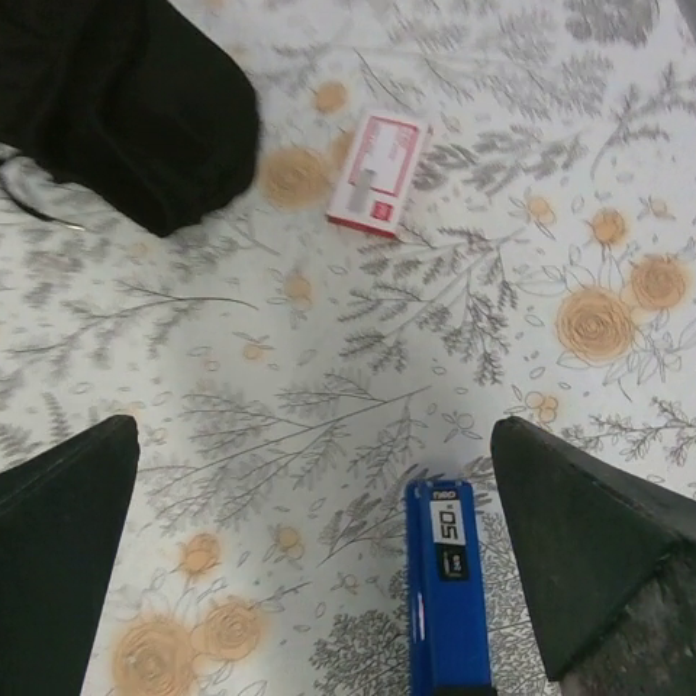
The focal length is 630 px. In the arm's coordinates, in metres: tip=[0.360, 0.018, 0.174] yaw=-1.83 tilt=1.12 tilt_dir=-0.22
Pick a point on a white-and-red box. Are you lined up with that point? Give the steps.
White-and-red box: at (390, 137)
Where the gripper would land, going straight down: (346, 472)
Offset right in the picture ~ 0.027 m
Offset up in the picture ~ 0.180 m
Picture right, in the arm's axes = (cos(yaw), sin(yaw)) = (cos(-1.83), sin(-1.83)) = (-0.256, -0.967)
Picture up, in the arm's axes = (-sin(yaw), cos(yaw)) = (0.967, -0.256)
Move = offset right * picture right + offset up * picture up = 0.027 * (-0.256, -0.967) + 0.180 * (0.967, -0.256) = (0.167, -0.072) m
Target = tip + move = (0.360, 0.018) + (0.167, -0.072) = (0.527, -0.054) m
Distance to move = sqrt(0.167**2 + (-0.072)**2) = 0.182 m
Lined up (within 0.02 m)? 0.182 >= 0.02, so no
